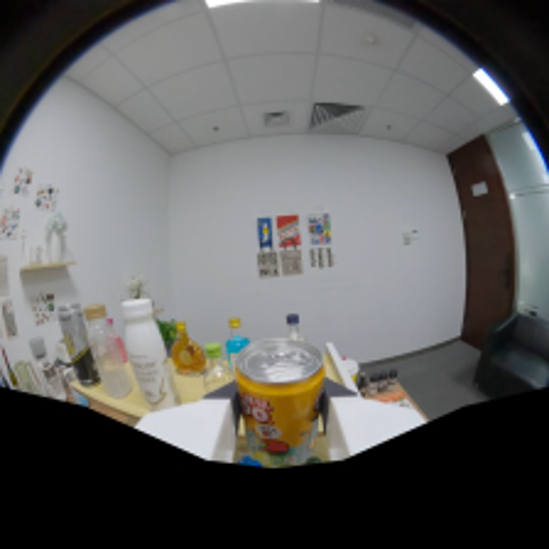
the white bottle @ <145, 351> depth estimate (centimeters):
20
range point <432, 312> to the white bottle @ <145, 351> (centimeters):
269
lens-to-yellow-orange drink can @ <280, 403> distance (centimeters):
9
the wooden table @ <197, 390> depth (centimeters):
27
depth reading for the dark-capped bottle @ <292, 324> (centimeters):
30
